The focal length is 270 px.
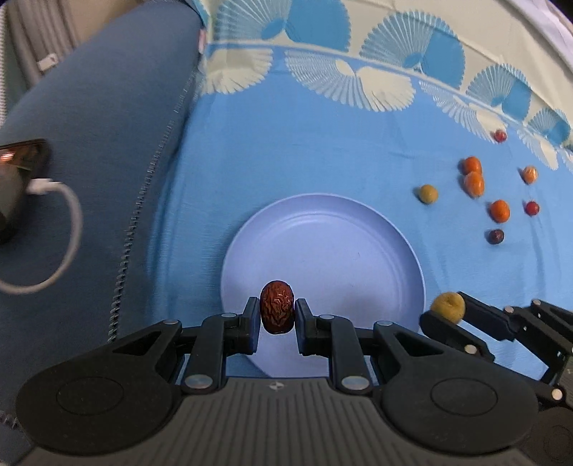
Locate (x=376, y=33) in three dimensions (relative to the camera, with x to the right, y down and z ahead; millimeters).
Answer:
(199, -418, 394)

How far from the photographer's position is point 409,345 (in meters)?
0.081

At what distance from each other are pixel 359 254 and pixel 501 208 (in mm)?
273

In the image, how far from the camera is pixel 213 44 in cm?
39.6

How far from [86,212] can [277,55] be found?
458 millimetres

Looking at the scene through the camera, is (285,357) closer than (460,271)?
Yes

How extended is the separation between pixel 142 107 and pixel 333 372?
294 mm

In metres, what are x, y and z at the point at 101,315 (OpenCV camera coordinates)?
(-0.139, 0.060, 0.168)

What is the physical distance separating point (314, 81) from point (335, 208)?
0.297 metres

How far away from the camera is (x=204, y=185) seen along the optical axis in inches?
11.93

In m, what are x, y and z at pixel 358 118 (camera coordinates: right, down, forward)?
(0.130, -0.198, 0.392)

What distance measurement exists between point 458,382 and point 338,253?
22.3cm

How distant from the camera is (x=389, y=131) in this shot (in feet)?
1.262

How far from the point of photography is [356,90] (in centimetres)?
43.1

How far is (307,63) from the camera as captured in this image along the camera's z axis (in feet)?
1.447

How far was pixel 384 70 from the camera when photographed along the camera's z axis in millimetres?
454

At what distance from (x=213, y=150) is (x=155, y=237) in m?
0.142

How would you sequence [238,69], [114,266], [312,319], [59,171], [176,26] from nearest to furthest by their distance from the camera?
[312,319] < [59,171] < [114,266] < [176,26] < [238,69]

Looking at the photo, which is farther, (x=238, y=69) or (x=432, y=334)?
(x=238, y=69)

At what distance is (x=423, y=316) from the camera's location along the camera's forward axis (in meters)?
0.151

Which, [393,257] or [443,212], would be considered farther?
[443,212]

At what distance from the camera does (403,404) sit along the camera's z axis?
0.048 m

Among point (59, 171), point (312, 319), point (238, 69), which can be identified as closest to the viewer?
point (312, 319)
